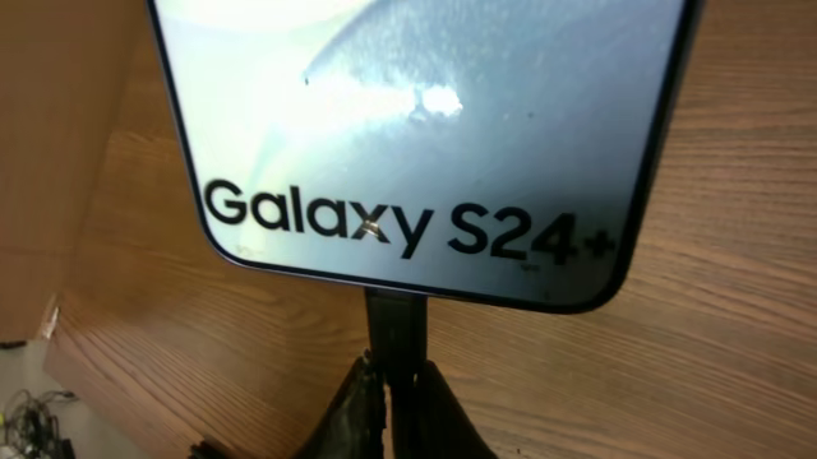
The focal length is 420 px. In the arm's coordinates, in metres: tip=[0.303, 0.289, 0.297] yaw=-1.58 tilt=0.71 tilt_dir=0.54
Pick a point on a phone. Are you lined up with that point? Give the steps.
Phone: at (421, 135)
Where the gripper would land, going straight down: (546, 318)
Error right in the picture ≈ 0.019 m (as if seen from straight overhead; perspective puts the point's pixel left of the landing spot)
Error up in the picture ≈ 0.043 m
Picture right, in the arm's axes = (cos(yaw), sin(yaw)) = (cos(-1.58), sin(-1.58)) = (-0.009, -1.000)
Picture up, in the arm's axes = (-sin(yaw), cos(yaw)) = (1.000, -0.009)
Move = error right * picture right + error up * picture up = 0.019 * (-0.009, -1.000) + 0.043 * (1.000, -0.009) = (0.043, -0.019) m
Goal = tip + move = (0.303, 0.289) + (0.043, -0.019) = (0.346, 0.270) m
Distance to move = sqrt(0.043^2 + (-0.019)^2) = 0.047 m
Lined up (within 0.02 m)? 0.047 >= 0.02, so no
